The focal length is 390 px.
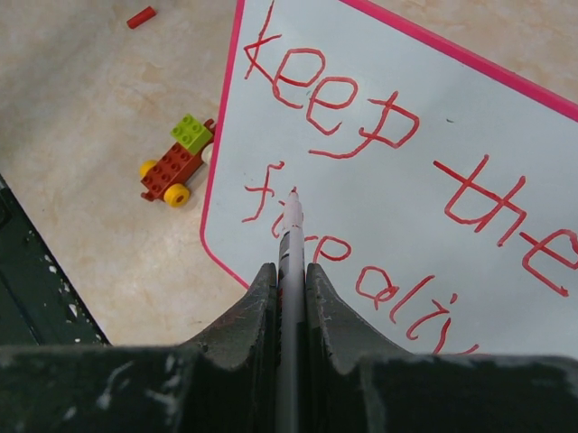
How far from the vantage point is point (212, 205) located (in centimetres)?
37.4

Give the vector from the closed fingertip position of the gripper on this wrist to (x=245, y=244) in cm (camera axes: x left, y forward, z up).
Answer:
(4.4, 22.1, -0.5)

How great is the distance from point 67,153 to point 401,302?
0.47 m

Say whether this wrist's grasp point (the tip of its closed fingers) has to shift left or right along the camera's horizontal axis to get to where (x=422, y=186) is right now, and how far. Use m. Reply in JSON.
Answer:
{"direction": "right", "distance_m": 0.079}

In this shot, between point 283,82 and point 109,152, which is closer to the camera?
point 283,82

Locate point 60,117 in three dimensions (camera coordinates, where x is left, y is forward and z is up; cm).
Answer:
(31.2, 54.3, 13.5)

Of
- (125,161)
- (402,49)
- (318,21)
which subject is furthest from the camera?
(125,161)

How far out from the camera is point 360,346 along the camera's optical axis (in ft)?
0.24

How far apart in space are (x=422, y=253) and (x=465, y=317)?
0.170 feet

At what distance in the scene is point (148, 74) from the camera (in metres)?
0.53

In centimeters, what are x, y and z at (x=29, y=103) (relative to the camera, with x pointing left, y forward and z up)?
(36.5, 56.1, 15.9)

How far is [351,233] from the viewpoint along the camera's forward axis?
0.28 m

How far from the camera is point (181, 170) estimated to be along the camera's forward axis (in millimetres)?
449

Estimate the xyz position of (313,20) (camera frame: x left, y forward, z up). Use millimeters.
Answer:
(-15, 235, 118)

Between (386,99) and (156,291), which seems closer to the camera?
(386,99)

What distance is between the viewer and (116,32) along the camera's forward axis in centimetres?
55.8

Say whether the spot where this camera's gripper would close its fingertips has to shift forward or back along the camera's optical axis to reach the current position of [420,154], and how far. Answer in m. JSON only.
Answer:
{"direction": "forward", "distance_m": 0.079}

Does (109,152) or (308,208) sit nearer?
(308,208)

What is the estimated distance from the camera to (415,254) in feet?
0.85

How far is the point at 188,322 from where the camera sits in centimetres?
43.1

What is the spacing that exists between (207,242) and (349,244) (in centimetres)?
17.4

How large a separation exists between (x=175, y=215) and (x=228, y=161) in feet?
0.53

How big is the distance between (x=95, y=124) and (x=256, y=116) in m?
0.33

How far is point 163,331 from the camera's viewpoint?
1.426 ft

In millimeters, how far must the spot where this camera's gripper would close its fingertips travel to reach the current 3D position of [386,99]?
131

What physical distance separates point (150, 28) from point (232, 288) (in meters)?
0.38

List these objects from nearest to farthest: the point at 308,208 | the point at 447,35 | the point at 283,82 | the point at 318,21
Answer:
1. the point at 318,21
2. the point at 283,82
3. the point at 308,208
4. the point at 447,35
